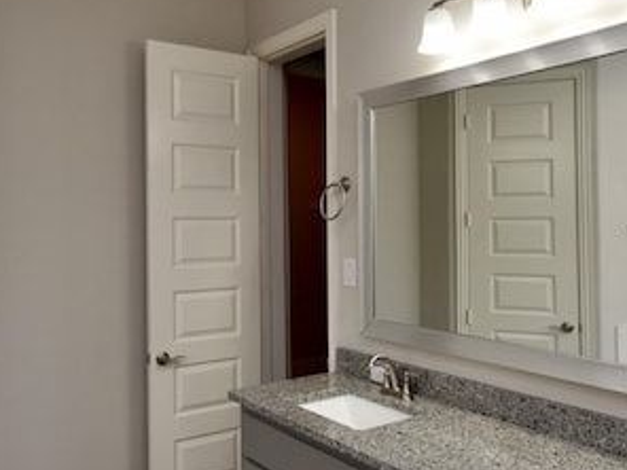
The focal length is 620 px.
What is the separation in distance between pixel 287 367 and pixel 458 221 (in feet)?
4.71

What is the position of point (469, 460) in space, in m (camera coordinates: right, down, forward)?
(0.38, 0.55, 1.56)

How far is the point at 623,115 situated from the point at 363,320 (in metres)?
1.18

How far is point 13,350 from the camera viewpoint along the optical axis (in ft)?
8.25

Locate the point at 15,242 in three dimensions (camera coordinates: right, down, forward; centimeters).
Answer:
(-122, 3, 251)

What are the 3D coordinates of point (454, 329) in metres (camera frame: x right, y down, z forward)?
(0.46, 0.31, 2.06)

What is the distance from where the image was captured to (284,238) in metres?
3.16

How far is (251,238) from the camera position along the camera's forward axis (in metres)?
2.99

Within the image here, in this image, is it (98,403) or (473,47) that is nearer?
(473,47)

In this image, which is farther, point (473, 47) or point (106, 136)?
point (106, 136)

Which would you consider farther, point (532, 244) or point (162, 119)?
point (162, 119)

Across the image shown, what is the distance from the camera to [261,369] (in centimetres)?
306

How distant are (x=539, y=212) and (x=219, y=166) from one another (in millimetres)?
1533

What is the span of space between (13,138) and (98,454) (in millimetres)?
1411

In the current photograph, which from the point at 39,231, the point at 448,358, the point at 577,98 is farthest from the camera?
the point at 39,231

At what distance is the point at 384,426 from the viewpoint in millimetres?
1825

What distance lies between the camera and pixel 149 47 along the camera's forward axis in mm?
2679

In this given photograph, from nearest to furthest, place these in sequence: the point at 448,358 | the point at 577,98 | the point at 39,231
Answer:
the point at 577,98 → the point at 448,358 → the point at 39,231

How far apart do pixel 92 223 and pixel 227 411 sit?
1076 millimetres

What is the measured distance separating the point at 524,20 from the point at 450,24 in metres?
0.24

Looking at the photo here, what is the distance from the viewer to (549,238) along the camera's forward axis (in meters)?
1.82

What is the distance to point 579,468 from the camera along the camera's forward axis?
1.52m

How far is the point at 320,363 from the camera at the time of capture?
4.26m
